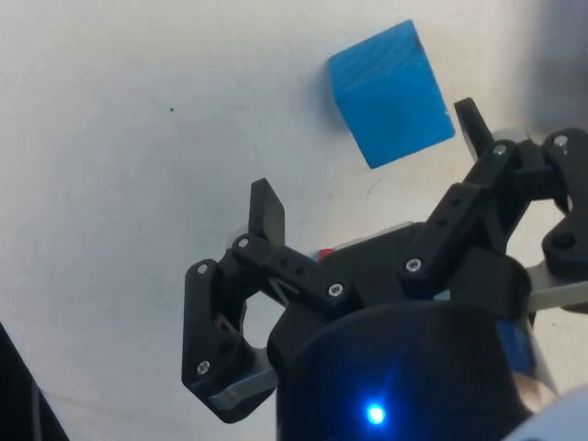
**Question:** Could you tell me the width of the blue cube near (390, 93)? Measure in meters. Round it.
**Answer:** 0.05 meters.

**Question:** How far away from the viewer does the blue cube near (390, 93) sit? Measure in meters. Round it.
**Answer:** 0.28 meters.

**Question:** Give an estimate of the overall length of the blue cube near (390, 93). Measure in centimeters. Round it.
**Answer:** 7 centimeters.

